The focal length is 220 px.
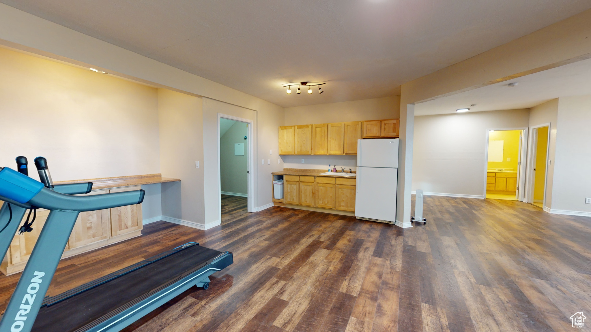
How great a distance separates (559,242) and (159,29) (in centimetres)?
615

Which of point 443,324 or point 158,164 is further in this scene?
point 158,164

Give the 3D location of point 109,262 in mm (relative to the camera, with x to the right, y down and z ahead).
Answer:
(-2355, 1220, 2752)

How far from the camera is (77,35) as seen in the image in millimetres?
2316

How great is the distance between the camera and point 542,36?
2.19m

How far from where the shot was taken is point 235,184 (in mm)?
7016

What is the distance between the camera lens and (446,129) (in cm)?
668

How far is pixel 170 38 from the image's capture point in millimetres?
2445

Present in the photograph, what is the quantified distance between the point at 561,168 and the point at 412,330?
5995 millimetres

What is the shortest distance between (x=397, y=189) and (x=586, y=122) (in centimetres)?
446

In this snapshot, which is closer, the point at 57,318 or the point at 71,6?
the point at 57,318

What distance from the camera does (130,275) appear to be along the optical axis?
84.2 inches

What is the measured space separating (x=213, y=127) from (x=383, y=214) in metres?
3.66

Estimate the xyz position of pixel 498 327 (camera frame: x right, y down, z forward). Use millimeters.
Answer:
(1624, 1298, 1743)

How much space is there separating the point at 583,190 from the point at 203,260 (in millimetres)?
7660

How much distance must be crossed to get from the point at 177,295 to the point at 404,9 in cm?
337

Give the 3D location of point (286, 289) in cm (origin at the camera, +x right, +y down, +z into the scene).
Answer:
(-9, 126, 222)

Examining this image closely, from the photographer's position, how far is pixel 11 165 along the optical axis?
9.14 feet

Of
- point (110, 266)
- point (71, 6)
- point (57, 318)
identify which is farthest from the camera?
point (110, 266)

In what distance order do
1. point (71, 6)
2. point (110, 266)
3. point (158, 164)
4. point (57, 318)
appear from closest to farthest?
point (57, 318)
point (71, 6)
point (110, 266)
point (158, 164)

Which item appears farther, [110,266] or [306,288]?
[110,266]

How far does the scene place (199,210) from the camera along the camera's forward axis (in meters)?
3.95

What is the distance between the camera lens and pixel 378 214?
436cm
